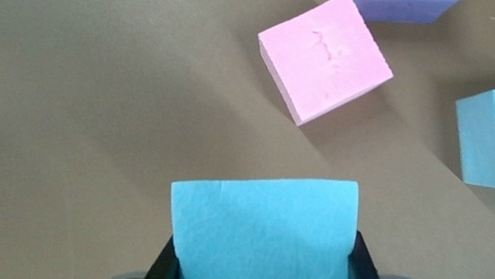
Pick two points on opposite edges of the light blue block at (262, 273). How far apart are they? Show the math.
Actual size ≈ 4.9 cm
Edges: (181, 273), (347, 273)
Size in pixels = 347 − 181 = 166 px
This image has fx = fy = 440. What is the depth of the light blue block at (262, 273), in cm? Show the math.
Distance from the camera = focal length × actual size ÷ size in pixels = 440 × 4.9 ÷ 166 = 13.0 cm
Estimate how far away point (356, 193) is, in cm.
13.1
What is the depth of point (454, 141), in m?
0.33
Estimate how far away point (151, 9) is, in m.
0.33
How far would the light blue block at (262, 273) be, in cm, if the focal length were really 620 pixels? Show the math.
Distance from the camera = focal length × actual size ÷ size in pixels = 620 × 4.9 ÷ 166 = 18.3 cm
